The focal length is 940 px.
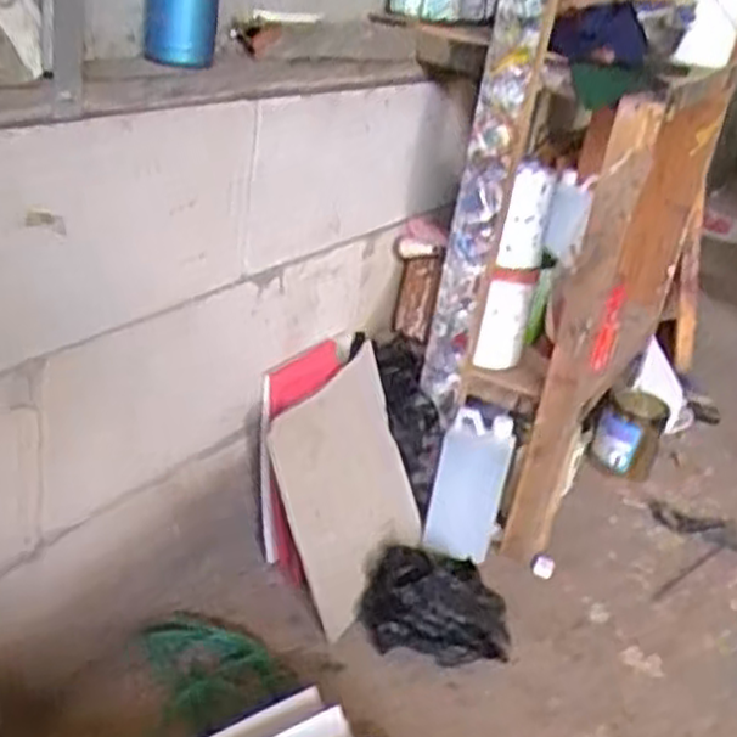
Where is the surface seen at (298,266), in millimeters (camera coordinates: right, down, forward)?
(-83, -120, 1117)

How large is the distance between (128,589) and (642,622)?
2.211ft

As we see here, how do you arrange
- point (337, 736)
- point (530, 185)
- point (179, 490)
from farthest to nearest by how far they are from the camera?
point (530, 185) > point (179, 490) > point (337, 736)

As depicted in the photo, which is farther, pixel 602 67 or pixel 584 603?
pixel 584 603

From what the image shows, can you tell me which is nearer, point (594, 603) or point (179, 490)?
point (179, 490)

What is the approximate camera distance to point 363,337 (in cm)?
126.0

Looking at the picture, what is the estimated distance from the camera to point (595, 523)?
4.659 ft

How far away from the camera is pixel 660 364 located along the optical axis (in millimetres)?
1764

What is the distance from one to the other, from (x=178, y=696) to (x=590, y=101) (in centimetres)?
82.4

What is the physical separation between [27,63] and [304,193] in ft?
1.354

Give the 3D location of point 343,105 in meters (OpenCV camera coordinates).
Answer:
(-0.029, -0.302, 1.083)

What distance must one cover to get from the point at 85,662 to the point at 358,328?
53.5 cm

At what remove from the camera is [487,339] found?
4.128ft

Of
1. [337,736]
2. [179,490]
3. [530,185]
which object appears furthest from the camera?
[530,185]

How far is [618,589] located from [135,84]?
92.3 centimetres

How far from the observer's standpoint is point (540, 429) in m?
1.247

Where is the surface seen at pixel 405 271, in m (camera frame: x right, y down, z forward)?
(0.052, -0.135, 1.319)

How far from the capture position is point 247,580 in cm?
117.6

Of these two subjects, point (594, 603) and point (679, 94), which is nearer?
point (679, 94)

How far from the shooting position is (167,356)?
959 millimetres

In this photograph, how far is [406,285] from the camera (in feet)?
4.346

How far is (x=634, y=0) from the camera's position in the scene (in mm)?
1214

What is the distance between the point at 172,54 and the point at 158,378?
1.042ft
